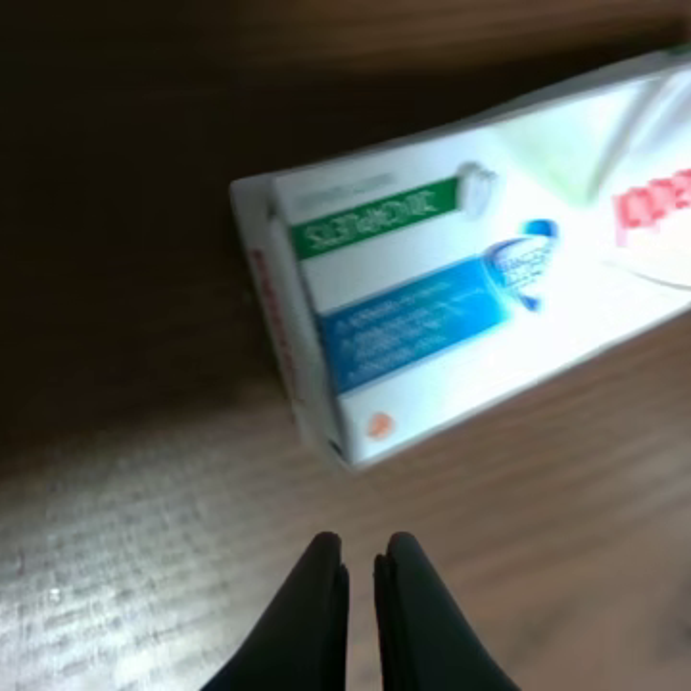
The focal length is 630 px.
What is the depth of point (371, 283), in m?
0.10
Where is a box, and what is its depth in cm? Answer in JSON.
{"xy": [471, 252], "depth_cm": 10.9}
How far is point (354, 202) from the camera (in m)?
0.10
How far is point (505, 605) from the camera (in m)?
0.17
